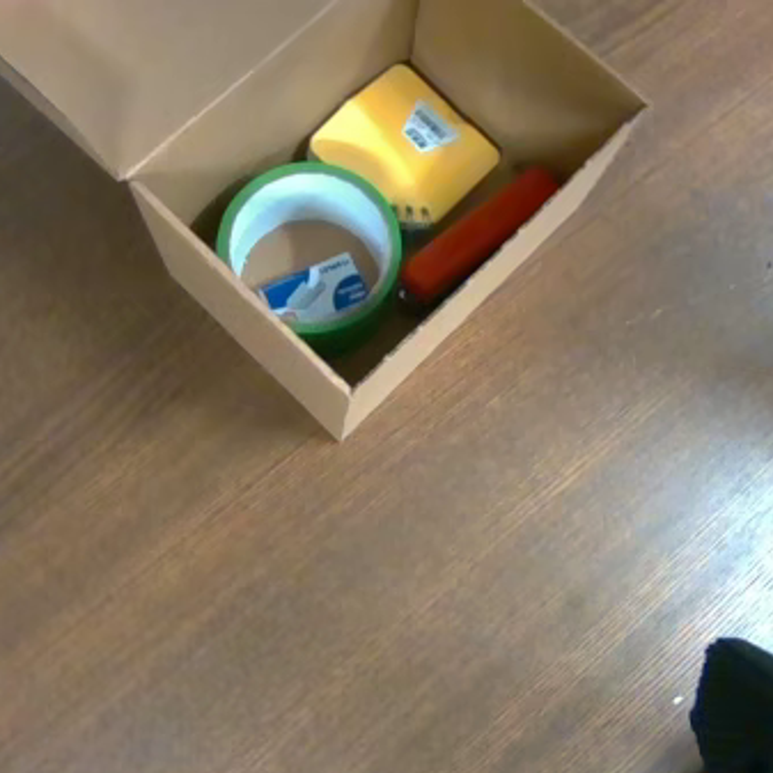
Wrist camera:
**My fingers need to get to the green tape roll. Left or right, up or down, forward or back, by how much each? Use a full sentence.**
For the tool tip to get to the green tape roll, move it 2.1 centimetres to the left, 0.6 centimetres up and 32.8 centimetres forward.

**You're looking through the wrist camera. How would you move to aim straight at the box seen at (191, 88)? Use a full sentence.**
Pointing the fingers straight at the box calls for a shift of 6.7 centimetres to the left and 5.7 centimetres up.

**gripper to the yellow block move?? left right up down fwd back
Use a full sentence.**
The gripper-frame move from the fingertips to the yellow block is 2.8 centimetres to the right, 3.0 centimetres up and 36.0 centimetres forward.

**In this picture, how far from the camera is the box? Use a full sentence.**
The depth at the box is 32.7 centimetres.

